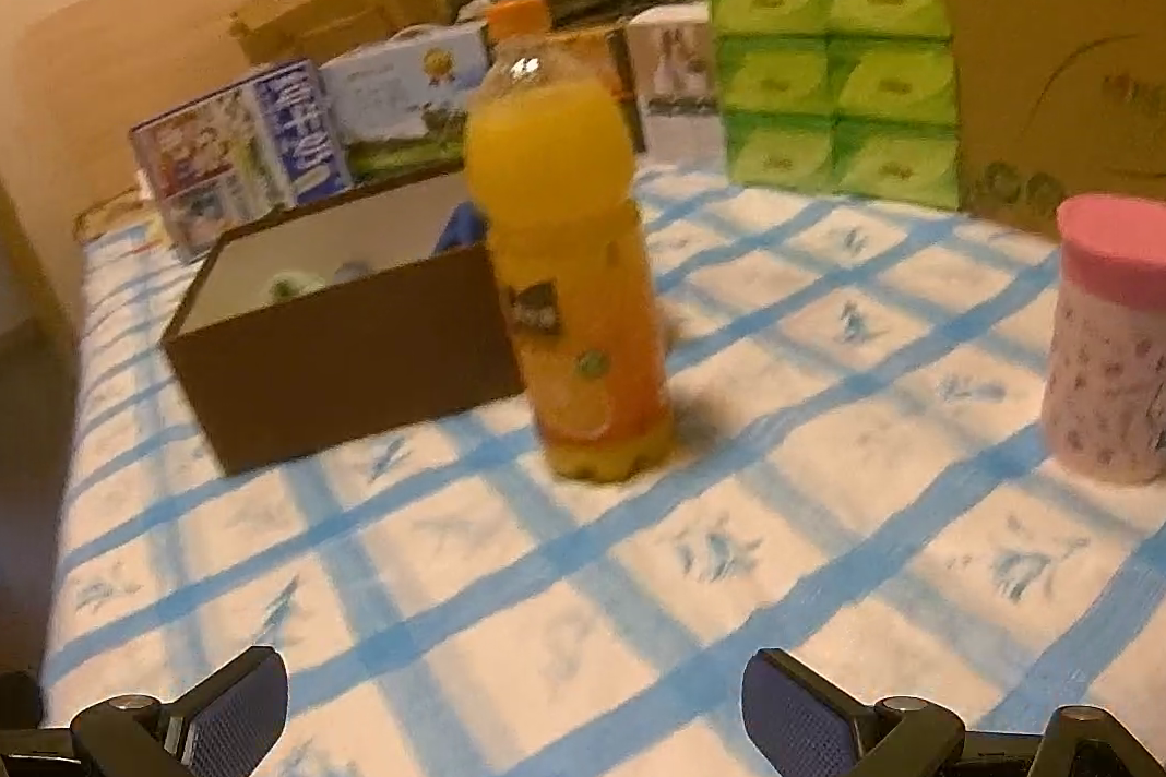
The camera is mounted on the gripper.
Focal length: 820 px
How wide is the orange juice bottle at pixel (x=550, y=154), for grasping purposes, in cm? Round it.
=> Roughly 8 cm.
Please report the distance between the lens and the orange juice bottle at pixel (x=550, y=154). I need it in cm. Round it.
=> I'd say 38 cm.
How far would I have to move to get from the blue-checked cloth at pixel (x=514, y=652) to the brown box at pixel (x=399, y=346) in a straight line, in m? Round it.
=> Roughly 0.24 m in a straight line.
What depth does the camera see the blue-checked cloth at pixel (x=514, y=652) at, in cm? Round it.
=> The camera is 39 cm from the blue-checked cloth at pixel (x=514, y=652).
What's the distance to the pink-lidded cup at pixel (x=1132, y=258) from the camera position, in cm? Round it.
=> That's 30 cm.
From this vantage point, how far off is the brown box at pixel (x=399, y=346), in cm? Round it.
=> The brown box at pixel (x=399, y=346) sits about 55 cm away.
